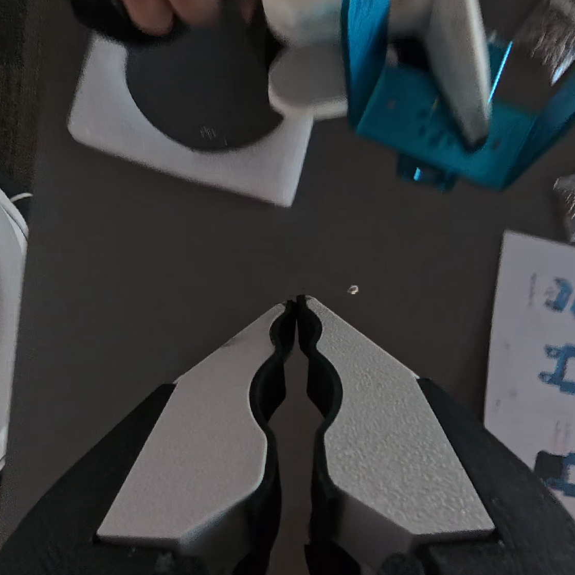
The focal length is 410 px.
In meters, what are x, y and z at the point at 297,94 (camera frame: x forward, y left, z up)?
(0.166, -0.004, 0.071)

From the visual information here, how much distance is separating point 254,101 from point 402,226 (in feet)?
0.359

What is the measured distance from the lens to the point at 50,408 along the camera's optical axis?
8.20 inches

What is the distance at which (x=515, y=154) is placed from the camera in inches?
5.37

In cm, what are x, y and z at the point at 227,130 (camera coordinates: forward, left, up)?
(24.4, 3.3, 8.5)

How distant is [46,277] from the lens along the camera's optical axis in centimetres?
21.8

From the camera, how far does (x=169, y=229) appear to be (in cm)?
23.1

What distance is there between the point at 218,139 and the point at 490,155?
0.496 feet

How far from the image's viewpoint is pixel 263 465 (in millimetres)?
72

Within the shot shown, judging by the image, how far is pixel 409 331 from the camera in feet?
0.790

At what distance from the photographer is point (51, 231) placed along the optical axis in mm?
222

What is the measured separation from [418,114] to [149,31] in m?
0.110

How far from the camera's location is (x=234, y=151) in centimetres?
24.2

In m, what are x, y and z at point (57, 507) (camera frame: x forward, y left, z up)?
(0.066, 0.038, -0.037)

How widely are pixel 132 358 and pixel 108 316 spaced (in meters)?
0.025

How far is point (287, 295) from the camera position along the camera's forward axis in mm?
234
